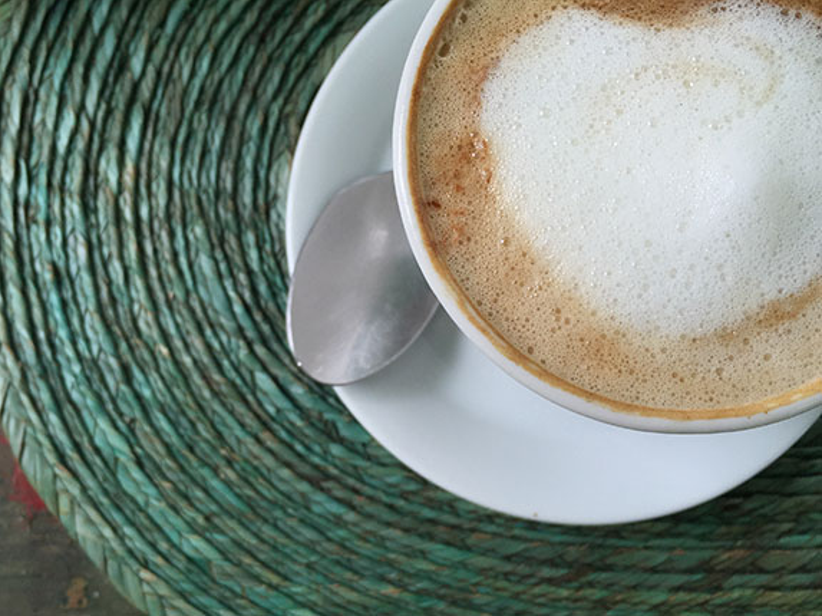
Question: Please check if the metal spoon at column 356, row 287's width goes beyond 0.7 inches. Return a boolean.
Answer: true

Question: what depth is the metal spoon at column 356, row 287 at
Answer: 30.8 centimeters

